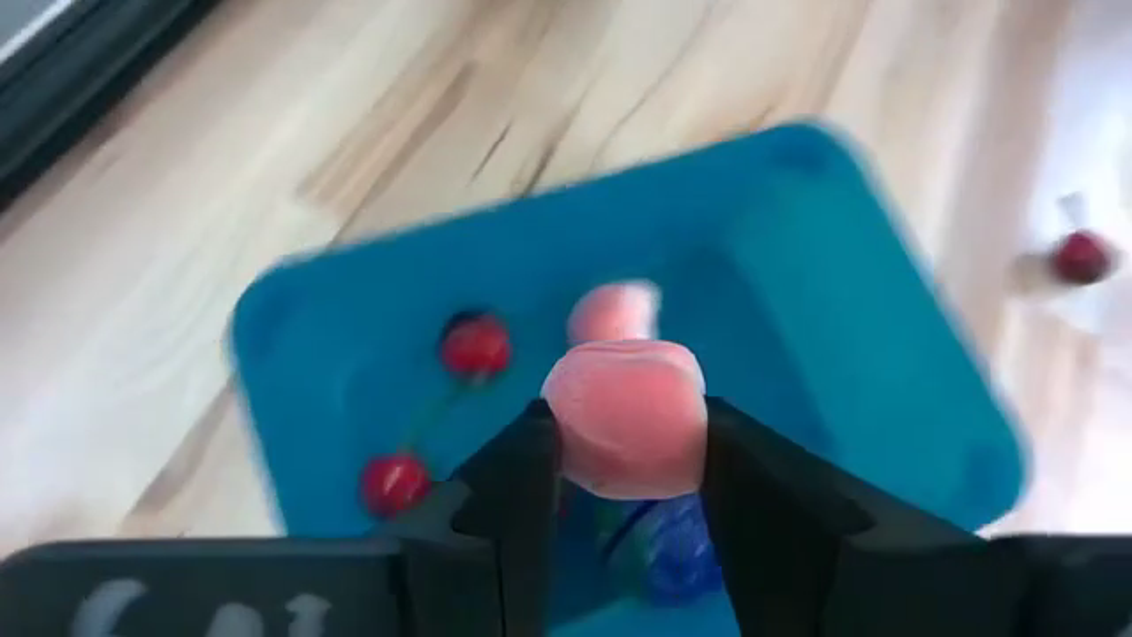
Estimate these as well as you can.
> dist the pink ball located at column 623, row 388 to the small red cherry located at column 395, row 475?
9.8 cm.
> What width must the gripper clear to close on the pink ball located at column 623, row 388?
2.5 cm.
